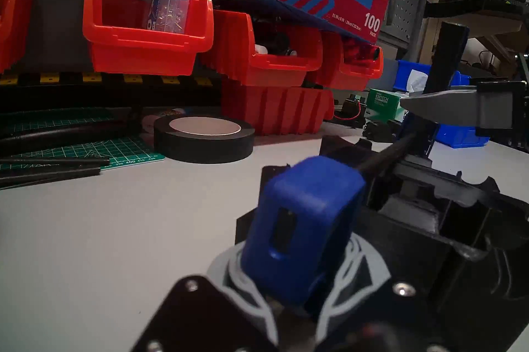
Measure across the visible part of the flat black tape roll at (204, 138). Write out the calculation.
True size ≈ 10.3 cm
Edges: (153, 138), (253, 140)
Size in the image = √((253 - 153)² + (140 - 138)²) = 100 px
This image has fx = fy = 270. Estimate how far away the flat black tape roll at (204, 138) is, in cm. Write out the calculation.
Depth = focal length · true size / size in the image = 270 · 10.3 / 100 = 27.8 cm
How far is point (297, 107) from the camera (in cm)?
39.8
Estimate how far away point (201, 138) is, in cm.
25.3
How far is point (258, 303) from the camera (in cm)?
7.3
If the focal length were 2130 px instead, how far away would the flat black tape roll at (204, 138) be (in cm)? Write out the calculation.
Depth = focal length · true size / size in the image = 2130 · 10.3 / 100 = 219.4 cm
